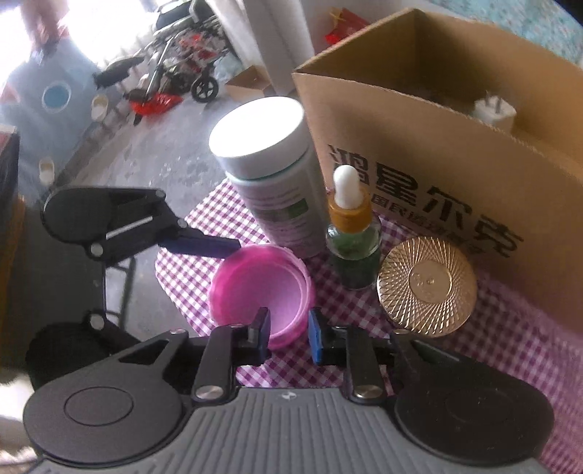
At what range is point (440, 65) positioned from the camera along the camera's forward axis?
22.0 cm

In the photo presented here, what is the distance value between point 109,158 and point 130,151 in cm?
21.2

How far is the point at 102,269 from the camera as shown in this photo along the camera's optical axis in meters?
0.119

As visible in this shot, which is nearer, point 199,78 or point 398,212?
point 398,212

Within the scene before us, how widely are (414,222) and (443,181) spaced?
57 millimetres

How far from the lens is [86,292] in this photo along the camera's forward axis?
10.4cm

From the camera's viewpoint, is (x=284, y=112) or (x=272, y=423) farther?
(x=284, y=112)

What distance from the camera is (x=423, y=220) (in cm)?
17.5

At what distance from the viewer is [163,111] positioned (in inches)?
55.84

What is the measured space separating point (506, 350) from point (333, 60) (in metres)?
0.235

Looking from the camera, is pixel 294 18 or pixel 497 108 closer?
pixel 497 108

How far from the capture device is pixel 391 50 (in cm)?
20.2

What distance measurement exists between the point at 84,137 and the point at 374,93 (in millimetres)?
2020

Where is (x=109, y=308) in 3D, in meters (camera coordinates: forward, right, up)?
(0.843, -0.688, -0.241)

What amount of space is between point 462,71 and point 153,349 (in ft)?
1.160

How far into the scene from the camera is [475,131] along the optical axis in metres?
0.092

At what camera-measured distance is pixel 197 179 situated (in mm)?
1003

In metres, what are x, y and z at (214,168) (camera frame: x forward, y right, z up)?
(1.007, -0.296, 0.307)

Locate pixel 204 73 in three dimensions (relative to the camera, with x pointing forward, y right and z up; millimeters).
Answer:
(1196, -460, 936)

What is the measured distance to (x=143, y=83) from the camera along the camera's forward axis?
1.324 meters

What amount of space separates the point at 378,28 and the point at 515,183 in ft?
0.615

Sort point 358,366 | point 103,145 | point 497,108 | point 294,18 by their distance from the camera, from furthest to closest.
point 103,145 → point 294,18 → point 497,108 → point 358,366

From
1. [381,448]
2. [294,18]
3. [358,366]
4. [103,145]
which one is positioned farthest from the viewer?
[103,145]
